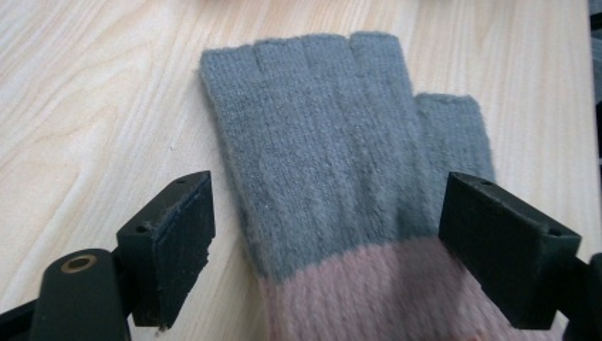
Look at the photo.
(1) Tell me how far into the scene pixel (474,54) sits, measured from the camera. [metres]
Solution: 0.173 metres
(2) Please estimate how far pixel (364,174) lies from pixel (27,40). [metres]
Solution: 0.170 metres
(3) Which is nearest the camera out of pixel (88,107) and pixel (176,209)?
Solution: pixel (176,209)
(4) Could you work out the distance between pixel (134,182) and pixel (331,202) (metres)?
Solution: 0.083 metres
(5) What distance is there between pixel (88,107) and pixel (176,209) (metres)?
Solution: 0.099 metres
(6) depth check: pixel (27,40) beyond pixel (364,174)?
Solution: yes
(7) At what distance from the camera does pixel (134,182) appear (metres)?
Solution: 0.128 metres
(8) Say the depth of pixel (331,202). [metres]
Solution: 0.108 metres
